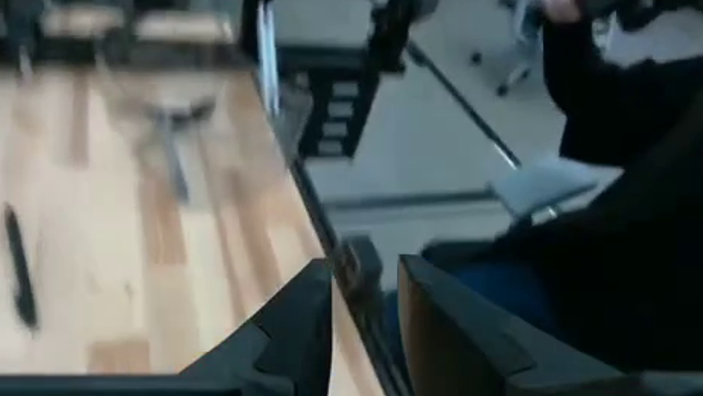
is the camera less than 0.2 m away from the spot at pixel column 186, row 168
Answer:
no
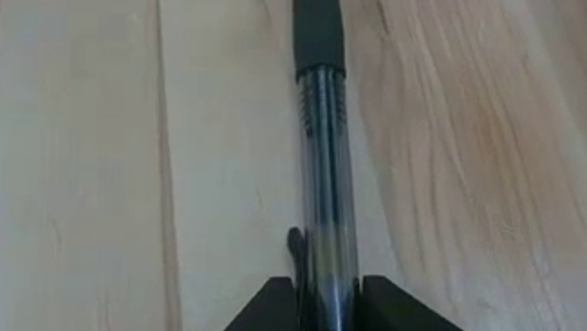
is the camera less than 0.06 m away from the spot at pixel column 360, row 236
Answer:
no
